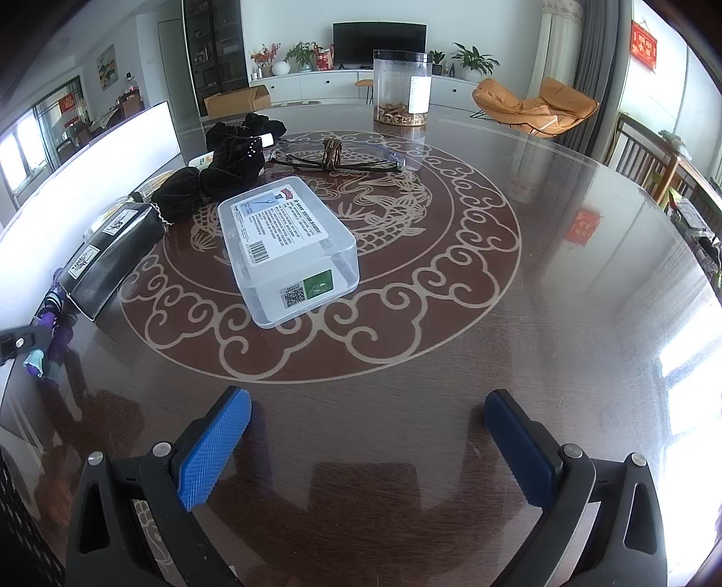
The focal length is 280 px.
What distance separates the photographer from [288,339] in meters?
0.128

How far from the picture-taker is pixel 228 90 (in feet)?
6.895

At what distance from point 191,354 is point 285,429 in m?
0.065

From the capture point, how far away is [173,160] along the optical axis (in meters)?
0.308

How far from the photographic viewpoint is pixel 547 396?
0.354 feet

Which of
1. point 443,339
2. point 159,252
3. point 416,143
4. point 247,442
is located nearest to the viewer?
point 247,442

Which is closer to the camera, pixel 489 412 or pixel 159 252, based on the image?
pixel 489 412

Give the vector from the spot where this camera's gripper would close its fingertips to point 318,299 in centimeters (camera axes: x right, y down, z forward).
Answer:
(-2.4, -4.2, 0.6)

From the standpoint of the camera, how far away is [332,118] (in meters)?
0.352

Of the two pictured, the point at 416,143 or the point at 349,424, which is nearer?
the point at 349,424

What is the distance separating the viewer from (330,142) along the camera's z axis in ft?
0.694

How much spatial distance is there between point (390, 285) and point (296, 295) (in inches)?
2.01

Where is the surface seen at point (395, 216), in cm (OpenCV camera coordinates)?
(2.1, -6.5, 18.5)

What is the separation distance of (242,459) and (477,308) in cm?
13.4

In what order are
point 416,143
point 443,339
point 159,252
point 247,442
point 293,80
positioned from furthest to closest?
1. point 293,80
2. point 416,143
3. point 159,252
4. point 443,339
5. point 247,442

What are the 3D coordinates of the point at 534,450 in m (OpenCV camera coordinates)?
(0.051, 0.042, 0.064)

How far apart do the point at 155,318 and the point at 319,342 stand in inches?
4.30

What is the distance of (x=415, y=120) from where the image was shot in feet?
1.048

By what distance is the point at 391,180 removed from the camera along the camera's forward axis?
8.65 inches

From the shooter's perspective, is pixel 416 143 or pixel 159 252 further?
pixel 416 143

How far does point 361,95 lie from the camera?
6.759 ft

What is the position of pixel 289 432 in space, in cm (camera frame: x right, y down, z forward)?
(-3.1, 5.0, 10.3)

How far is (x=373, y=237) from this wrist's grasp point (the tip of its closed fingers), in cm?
9.2

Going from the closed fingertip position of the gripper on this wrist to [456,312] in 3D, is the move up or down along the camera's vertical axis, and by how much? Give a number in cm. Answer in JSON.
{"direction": "up", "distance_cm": 3.5}

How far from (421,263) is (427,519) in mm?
131

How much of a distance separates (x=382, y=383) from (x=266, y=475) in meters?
0.063

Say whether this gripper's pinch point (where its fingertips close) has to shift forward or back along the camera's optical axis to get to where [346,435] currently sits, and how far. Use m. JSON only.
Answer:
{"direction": "back", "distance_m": 0.027}
